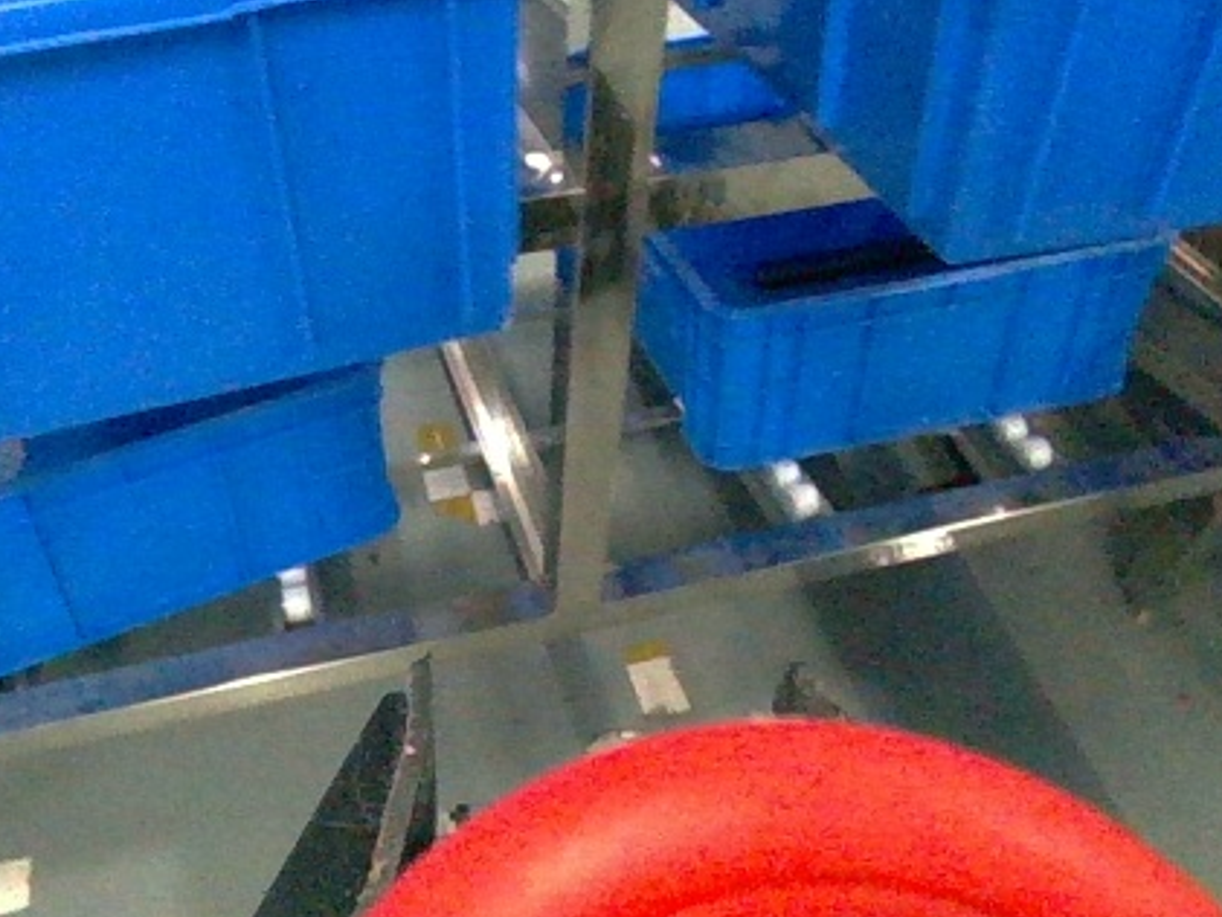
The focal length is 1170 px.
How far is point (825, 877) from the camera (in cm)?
6.7
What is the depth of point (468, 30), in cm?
39.6
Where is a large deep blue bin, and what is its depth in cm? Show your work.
Pixel: (790, 364)
Endpoints: (651, 359), (1153, 280)
Size in pixels = sqrt((1153 - 651)**2 + (359 - 280)**2) = 508 px
True size ~ 43.3 cm
Depth = focal length * true size / size in pixels = 1170 * 43.3 / 508 = 99.7 cm
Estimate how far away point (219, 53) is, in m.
0.370
